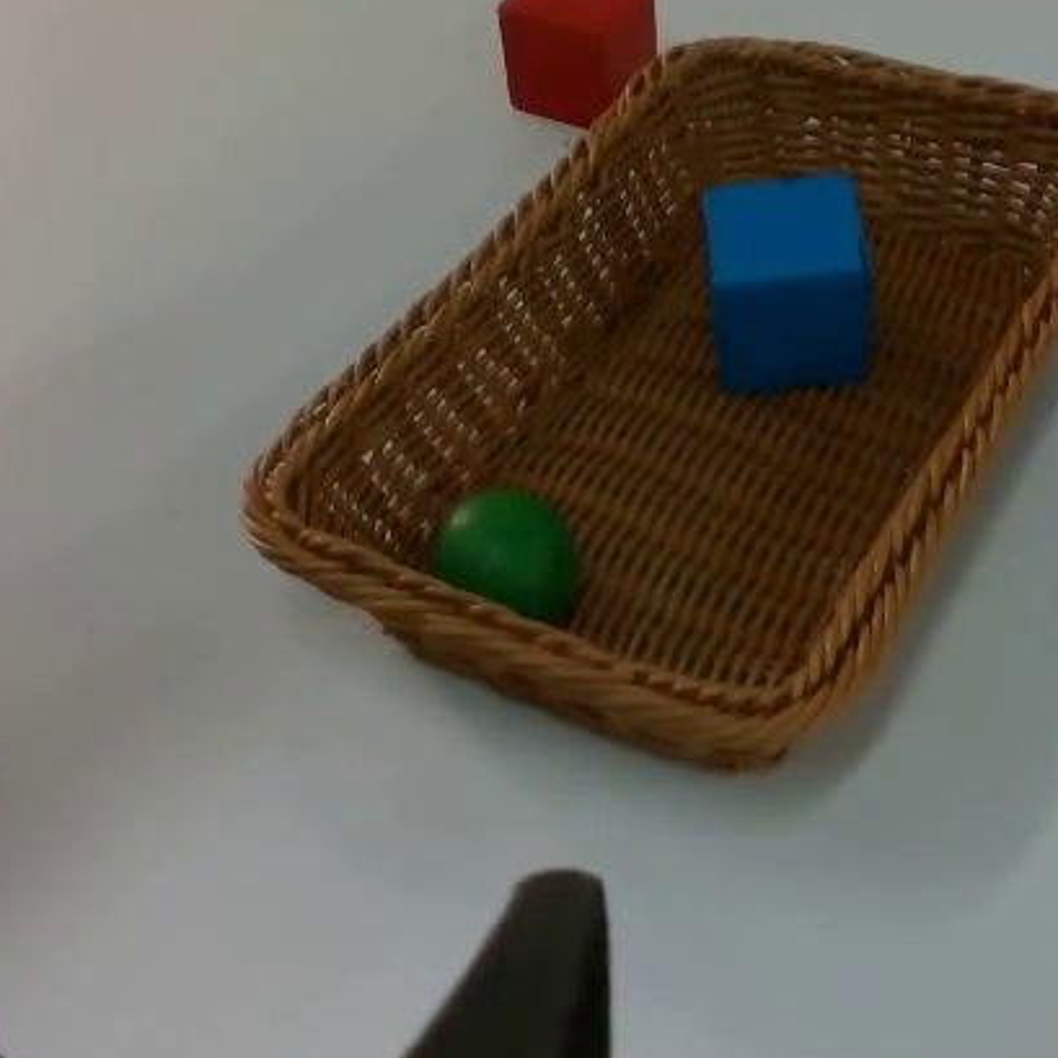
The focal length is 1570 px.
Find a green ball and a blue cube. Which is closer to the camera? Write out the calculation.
Green ball: at (508, 552), depth ≈ 44.5 cm
Blue cube: at (787, 280), depth ≈ 49.8 cm
Comparison: 44.5 < 49.8
Answer: green ball
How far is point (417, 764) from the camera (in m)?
0.457
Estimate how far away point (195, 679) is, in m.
0.479
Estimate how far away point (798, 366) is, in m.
0.526
